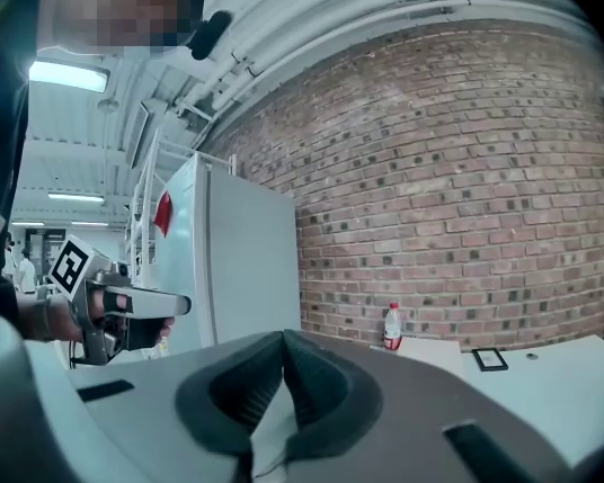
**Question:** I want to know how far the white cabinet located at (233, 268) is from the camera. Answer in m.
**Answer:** 0.53

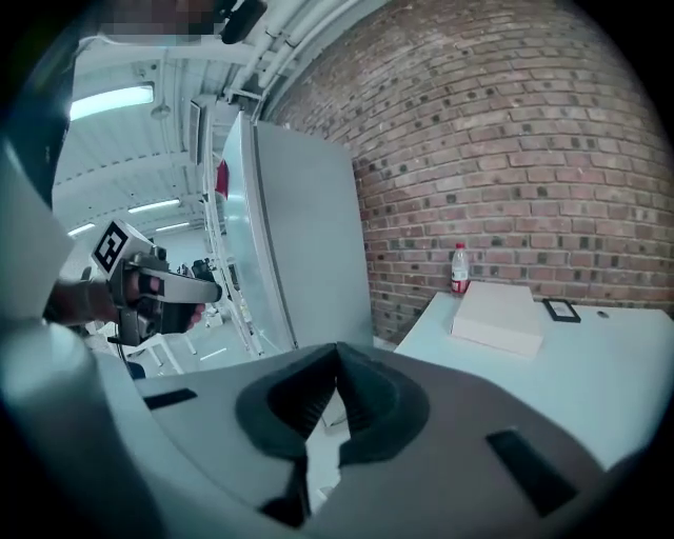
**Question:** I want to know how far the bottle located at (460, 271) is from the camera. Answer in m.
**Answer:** 0.52

